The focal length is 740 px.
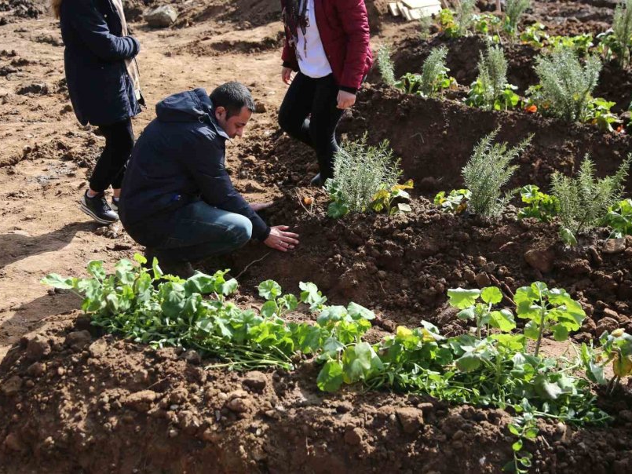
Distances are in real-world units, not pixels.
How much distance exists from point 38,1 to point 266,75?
209 inches

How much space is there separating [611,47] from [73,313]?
5.49 m

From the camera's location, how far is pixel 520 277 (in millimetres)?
4519

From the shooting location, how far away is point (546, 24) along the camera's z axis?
8.49m

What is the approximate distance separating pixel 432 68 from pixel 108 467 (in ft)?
14.0

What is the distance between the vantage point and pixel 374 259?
15.4ft

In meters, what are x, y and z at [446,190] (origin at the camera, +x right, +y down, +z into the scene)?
(1.04, -0.37, 5.83)

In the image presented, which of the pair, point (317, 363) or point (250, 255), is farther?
point (250, 255)

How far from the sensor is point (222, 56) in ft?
30.1

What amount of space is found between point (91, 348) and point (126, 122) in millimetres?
2043

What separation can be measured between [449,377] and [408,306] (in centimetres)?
123

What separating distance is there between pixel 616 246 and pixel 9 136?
5517 mm

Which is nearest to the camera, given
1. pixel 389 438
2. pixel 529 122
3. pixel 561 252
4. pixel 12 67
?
pixel 389 438

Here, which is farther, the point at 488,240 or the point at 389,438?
the point at 488,240

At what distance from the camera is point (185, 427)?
3197mm

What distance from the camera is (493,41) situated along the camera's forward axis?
7318 millimetres

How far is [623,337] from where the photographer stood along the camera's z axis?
3237 mm

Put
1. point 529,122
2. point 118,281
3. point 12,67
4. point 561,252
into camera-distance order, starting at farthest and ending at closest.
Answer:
point 12,67 → point 529,122 → point 561,252 → point 118,281

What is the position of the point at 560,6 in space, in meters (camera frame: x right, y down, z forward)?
(3.22, -3.04, 9.63)

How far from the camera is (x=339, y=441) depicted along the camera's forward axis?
314cm

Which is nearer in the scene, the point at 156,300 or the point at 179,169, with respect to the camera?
the point at 156,300

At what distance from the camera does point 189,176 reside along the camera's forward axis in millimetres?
4422

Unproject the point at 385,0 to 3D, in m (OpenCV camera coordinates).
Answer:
(0.86, -2.95, 9.15)
